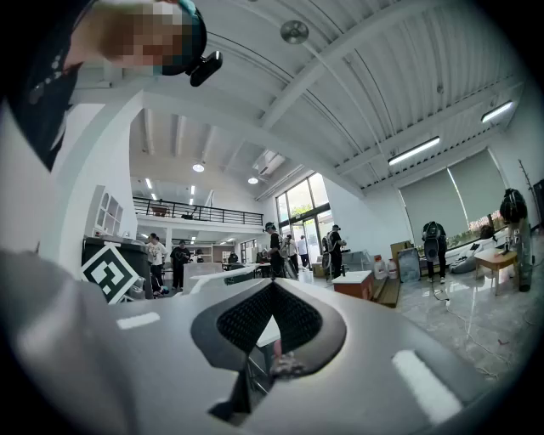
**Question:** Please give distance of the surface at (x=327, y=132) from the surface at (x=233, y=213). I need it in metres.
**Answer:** 6.60 meters

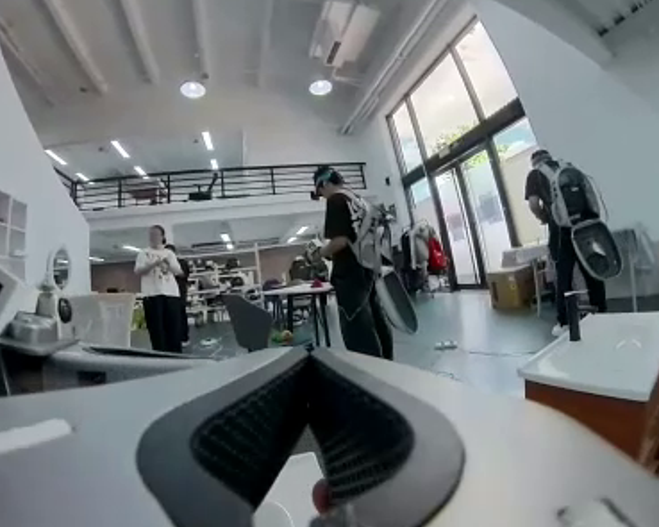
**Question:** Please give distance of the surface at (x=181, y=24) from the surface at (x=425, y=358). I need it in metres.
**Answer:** 7.22 meters

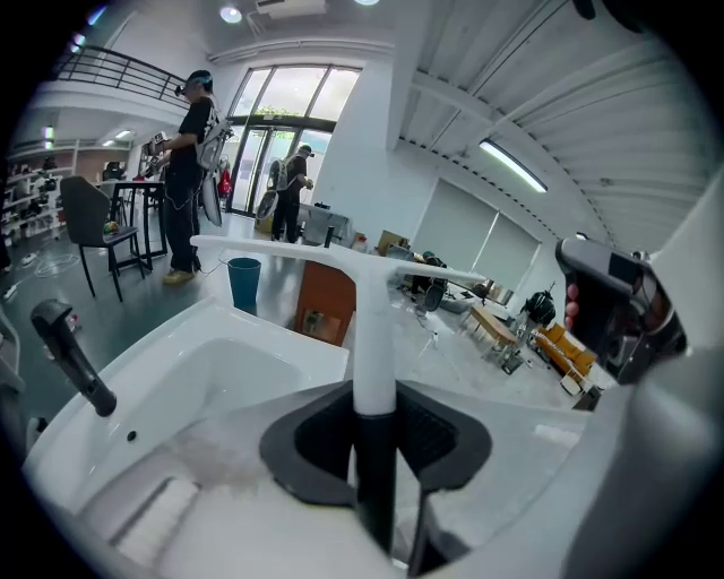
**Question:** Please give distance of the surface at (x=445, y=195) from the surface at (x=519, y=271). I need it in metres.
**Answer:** 3.00 meters

